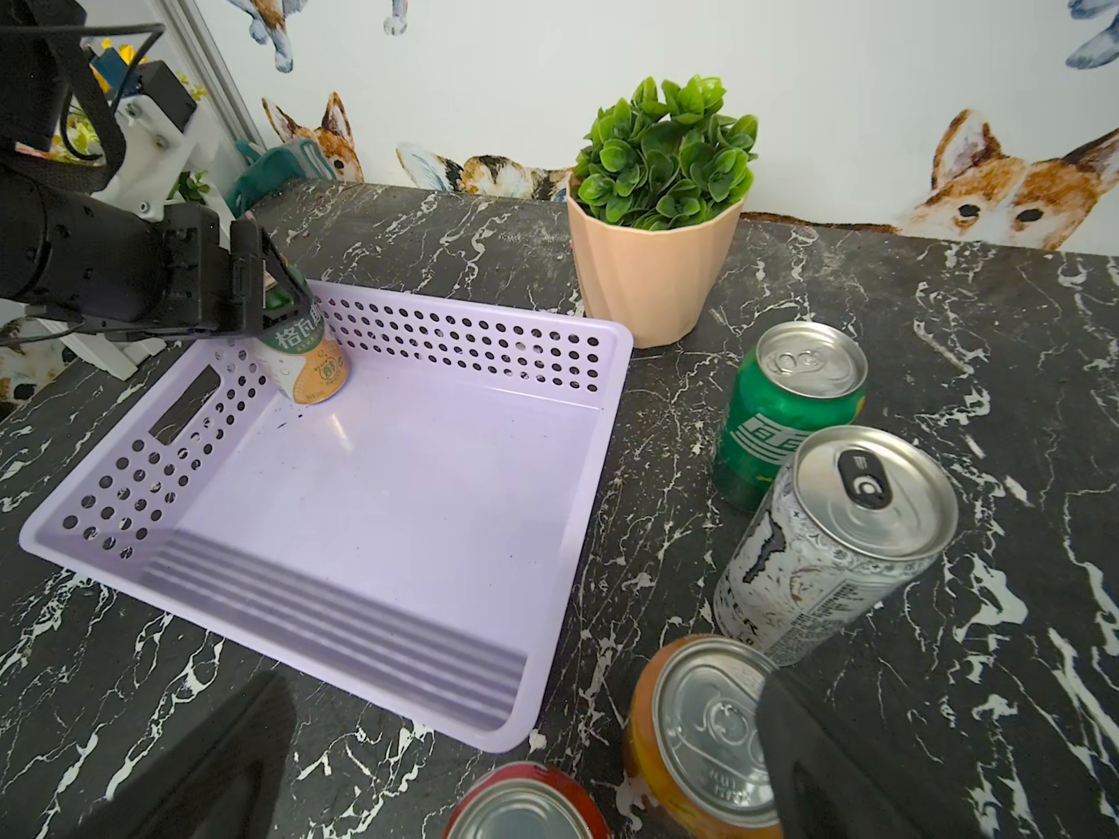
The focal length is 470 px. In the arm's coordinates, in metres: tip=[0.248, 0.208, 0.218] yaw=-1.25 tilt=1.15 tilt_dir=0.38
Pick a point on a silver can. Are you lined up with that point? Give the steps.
Silver can: at (833, 546)
Where the gripper would land if it went straight down: (575, 783)
Error right in the image ≈ 0.103 m
Error up in the image ≈ 0.056 m
Image right, in the arm's axes = (cos(yaw), sin(yaw)) = (cos(-1.25), sin(-1.25)) = (0.315, -0.949)
Image up, in the arm's axes = (-sin(yaw), cos(yaw)) = (0.949, 0.315)
Move = error right × image right + error up × image up = 0.103 × (0.315, -0.949) + 0.056 × (0.949, 0.315) = (0.086, -0.080) m
Target = tip + move = (0.248, 0.208) + (0.086, -0.080) = (0.334, 0.128) m
Distance to move = √(0.086² + (-0.080)²) = 0.117 m
Lined up (within 0.02 m)? 0.117 ≥ 0.02, so no
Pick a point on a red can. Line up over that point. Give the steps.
Red can: at (521, 805)
Where the gripper would land if it went straight down: (575, 783)
Error right in the image ≈ -0.014 m
Error up in the image ≈ -0.014 m
Image right, in the arm's axes = (cos(yaw), sin(yaw)) = (cos(-1.25), sin(-1.25)) = (0.315, -0.949)
Image up, in the arm's axes = (-sin(yaw), cos(yaw)) = (0.949, 0.315)
Move = error right × image right + error up × image up = -0.014 × (0.315, -0.949) + (-0.014) × (0.949, 0.315) = (-0.018, 0.009) m
Target = tip + move = (0.248, 0.208) + (-0.018, 0.009) = (0.230, 0.217) m
Distance to move = √((-0.018)² + 0.009²) = 0.02012 m
Lined up already (within 0.02 m)? 0.02012 ≥ 0.02, so no
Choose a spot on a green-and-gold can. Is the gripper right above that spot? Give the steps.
Green-and-gold can: at (303, 356)
Where the gripper would land if it went straight down: (575, 783)
Error right in the image ≈ -0.213 m
Error up in the image ≈ 0.270 m
Image right, in the arm's axes = (cos(yaw), sin(yaw)) = (cos(-1.25), sin(-1.25)) = (0.315, -0.949)
Image up, in the arm's axes = (-sin(yaw), cos(yaw)) = (0.949, 0.315)
Move = error right × image right + error up × image up = -0.213 × (0.315, -0.949) + 0.270 × (0.949, 0.315) = (0.189, 0.287) m
Target = tip + move = (0.248, 0.208) + (0.189, 0.287) = (0.437, 0.495) m
Distance to move = √(0.189² + 0.287²) = 0.344 m
Lined up (within 0.02 m)? 0.344 ≥ 0.02, so no
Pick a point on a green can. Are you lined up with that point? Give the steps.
Green can: at (789, 406)
Where the gripper would land if it went straight down: (575, 783)
Error right in the image ≈ 0.126 m
Error up in the image ≈ 0.144 m
Image right, in the arm's axes = (cos(yaw), sin(yaw)) = (cos(-1.25), sin(-1.25)) = (0.315, -0.949)
Image up, in the arm's axes = (-sin(yaw), cos(yaw)) = (0.949, 0.315)
Move = error right × image right + error up × image up = 0.126 × (0.315, -0.949) + 0.144 × (0.949, 0.315) = (0.176, -0.074) m
Target = tip + move = (0.248, 0.208) + (0.176, -0.074) = (0.424, 0.134) m
Distance to move = √(0.176² + (-0.074)²) = 0.191 m
Lined up (within 0.02 m)? 0.191 ≥ 0.02, so no
